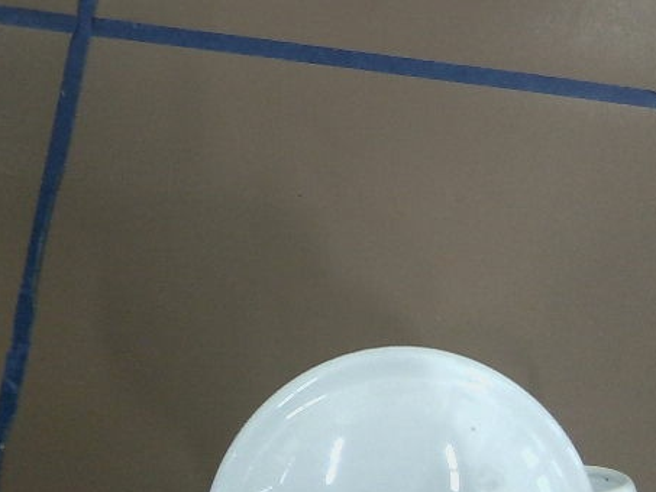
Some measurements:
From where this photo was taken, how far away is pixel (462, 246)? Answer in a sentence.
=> It's roughly 0.312 metres from the lens.
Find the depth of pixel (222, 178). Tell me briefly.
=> 0.320 metres from the camera.
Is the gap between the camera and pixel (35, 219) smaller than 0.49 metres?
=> Yes
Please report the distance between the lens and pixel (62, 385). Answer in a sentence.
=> Pixel (62, 385) sits about 0.320 metres away.
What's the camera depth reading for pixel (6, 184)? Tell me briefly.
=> Roughly 0.328 metres.
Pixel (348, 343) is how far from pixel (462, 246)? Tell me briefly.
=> About 0.066 metres.
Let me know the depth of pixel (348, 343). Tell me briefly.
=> Around 0.312 metres.
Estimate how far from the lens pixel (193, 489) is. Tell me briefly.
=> Estimated at 0.313 metres.
